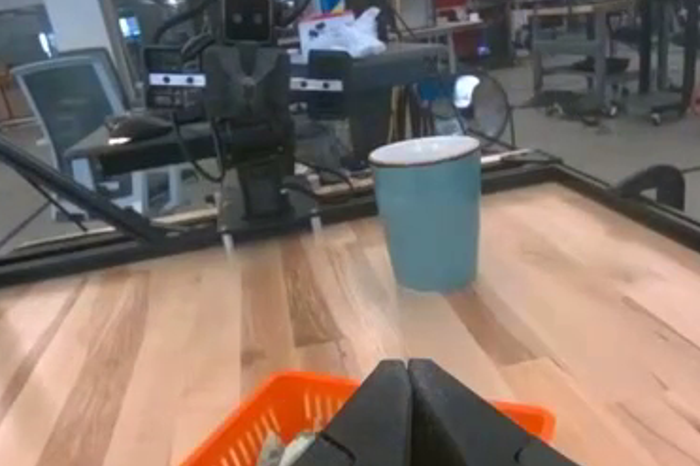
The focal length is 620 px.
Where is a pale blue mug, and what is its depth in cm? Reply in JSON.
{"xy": [427, 168], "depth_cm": 48.9}
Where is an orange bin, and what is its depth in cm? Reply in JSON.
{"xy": [293, 406], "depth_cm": 34.1}
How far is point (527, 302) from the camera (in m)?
0.497
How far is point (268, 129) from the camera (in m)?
0.699
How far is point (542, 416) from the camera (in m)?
0.277
